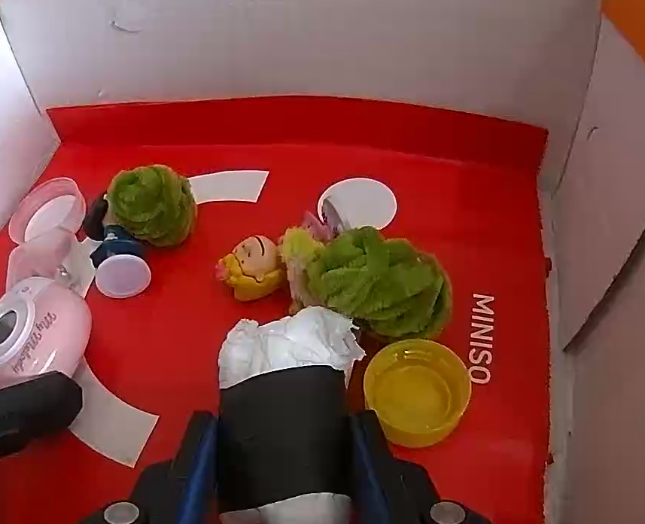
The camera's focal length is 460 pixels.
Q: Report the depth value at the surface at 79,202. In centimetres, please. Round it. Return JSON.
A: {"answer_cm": 20}
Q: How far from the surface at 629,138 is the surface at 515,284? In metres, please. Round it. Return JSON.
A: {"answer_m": 0.07}
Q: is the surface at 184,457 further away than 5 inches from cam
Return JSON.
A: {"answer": false}
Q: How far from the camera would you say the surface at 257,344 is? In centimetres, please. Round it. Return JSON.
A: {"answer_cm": 12}
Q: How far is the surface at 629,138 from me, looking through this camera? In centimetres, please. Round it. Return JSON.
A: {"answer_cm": 11}
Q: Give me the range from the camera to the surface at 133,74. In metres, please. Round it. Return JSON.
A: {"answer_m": 0.20}
